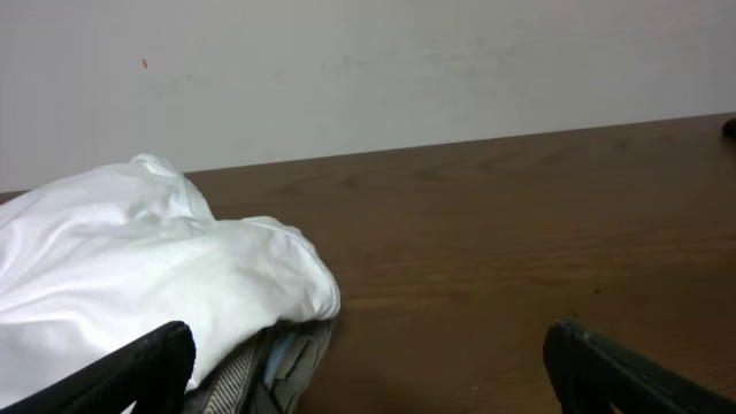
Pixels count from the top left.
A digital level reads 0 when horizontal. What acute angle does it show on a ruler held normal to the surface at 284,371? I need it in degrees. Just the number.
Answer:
30
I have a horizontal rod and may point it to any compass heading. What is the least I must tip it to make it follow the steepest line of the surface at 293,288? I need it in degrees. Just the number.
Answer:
37
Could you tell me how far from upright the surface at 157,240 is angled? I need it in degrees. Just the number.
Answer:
86
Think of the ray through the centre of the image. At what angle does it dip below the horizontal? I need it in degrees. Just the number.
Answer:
31
